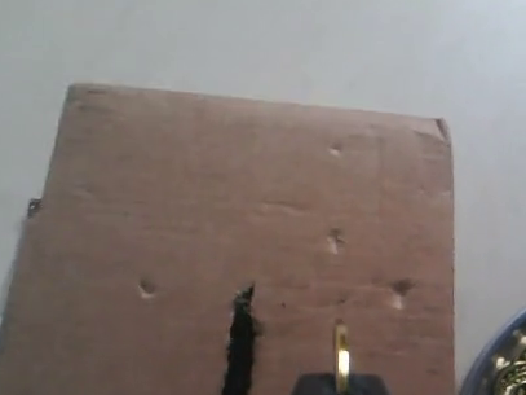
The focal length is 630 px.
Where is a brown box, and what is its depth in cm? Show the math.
Position in the image: (182, 198)
Edges: (1, 334), (453, 381)
Size in pixels = sqrt((453 - 1)**2 + (381 - 334)**2) = 454 px
True size ~ 13.9 cm
Depth = focal length * true size / size in pixels = 630 * 13.9 / 454 = 19.3 cm
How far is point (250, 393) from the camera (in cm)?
19.2
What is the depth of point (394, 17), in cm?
37.3
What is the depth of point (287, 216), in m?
0.212
